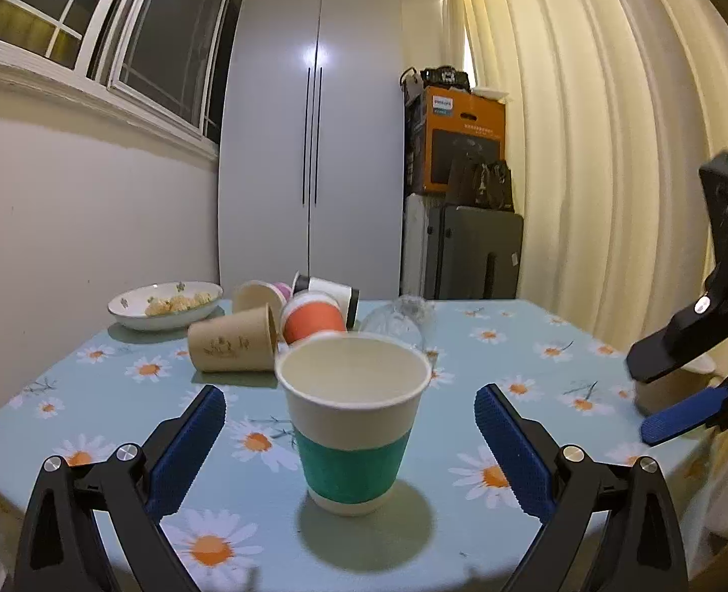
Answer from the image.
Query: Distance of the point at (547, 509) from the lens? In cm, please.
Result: 5.4 cm
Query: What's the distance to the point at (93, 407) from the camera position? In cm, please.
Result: 19.8 cm
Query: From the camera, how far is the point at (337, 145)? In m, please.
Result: 1.534 m
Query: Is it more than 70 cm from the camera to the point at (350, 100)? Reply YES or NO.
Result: YES
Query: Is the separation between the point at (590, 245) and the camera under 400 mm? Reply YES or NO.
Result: NO
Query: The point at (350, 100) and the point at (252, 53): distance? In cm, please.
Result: 66.8 cm
